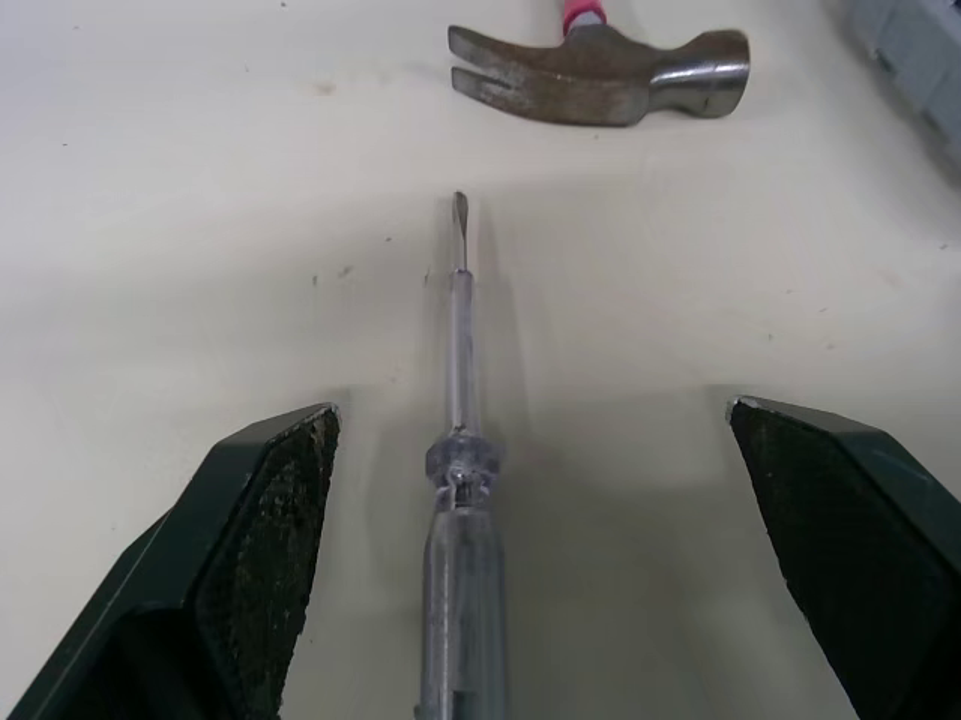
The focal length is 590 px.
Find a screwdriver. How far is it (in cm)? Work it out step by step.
Location: (455, 495)
Opposite edges: (427, 456), (499, 456)
Span in the image = 499 - 427 = 72 px
Real span: about 1.2 cm
Distance = focal length * real span / span in the image = 590 * 1.2 / 72 = 9.8 cm
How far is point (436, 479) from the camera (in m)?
0.10
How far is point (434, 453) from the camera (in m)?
0.10
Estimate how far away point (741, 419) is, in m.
0.10
